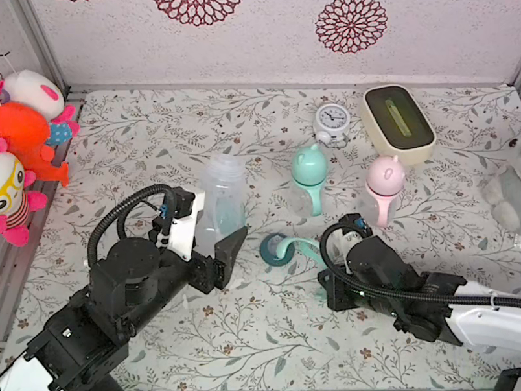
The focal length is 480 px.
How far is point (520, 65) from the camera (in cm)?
122.5
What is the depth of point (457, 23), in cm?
114.5
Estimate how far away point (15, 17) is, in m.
1.07
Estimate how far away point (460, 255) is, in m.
0.95
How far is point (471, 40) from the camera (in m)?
1.18
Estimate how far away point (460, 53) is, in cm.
122.0
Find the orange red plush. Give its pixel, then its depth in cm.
(19, 124), 90.5 cm
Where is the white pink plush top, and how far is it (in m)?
(23, 87), 0.954 m
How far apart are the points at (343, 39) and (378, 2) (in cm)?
12.8
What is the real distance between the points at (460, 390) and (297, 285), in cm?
31.8
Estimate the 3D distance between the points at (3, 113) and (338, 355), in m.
0.75
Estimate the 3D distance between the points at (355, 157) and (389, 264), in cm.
47.7
